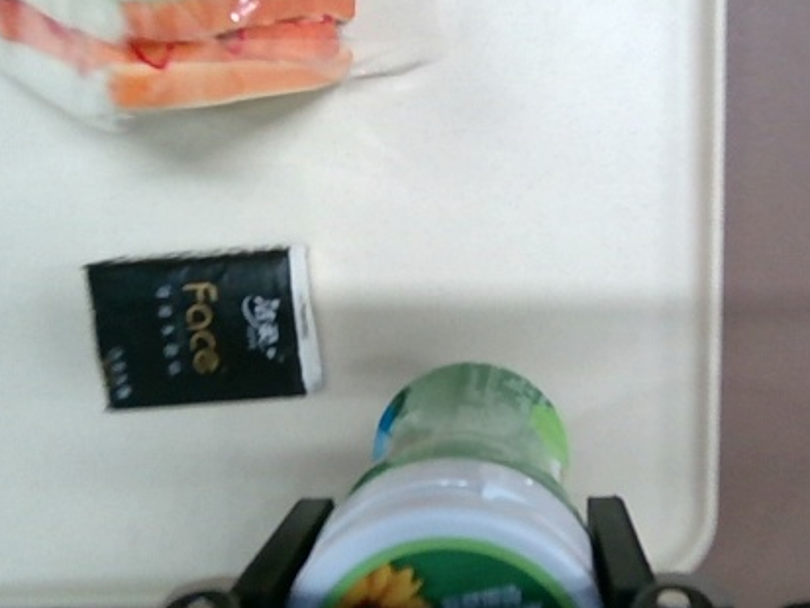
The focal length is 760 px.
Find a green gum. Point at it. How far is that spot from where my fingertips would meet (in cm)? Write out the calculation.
Where the fingertips would meet: pixel (465, 525), depth ~ 15.5 cm
Green gum: pixel (448, 581), depth ~ 11.8 cm
Forward = object depth - fingertip depth = 11.8 - 15.5 = -3.7 cm
Right of the fingertips ~ 0.0 cm
Down from the fingertips ~ -0.4 cm
Straight-line distance = sqrt(forward**2 + right**2 + down**2) = sqrt((-3.7)**2 + 0.0**2 + (-0.4)**2) = 3.7 cm
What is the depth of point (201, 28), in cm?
19.7
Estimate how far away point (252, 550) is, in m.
0.306
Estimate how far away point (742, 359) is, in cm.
29.8
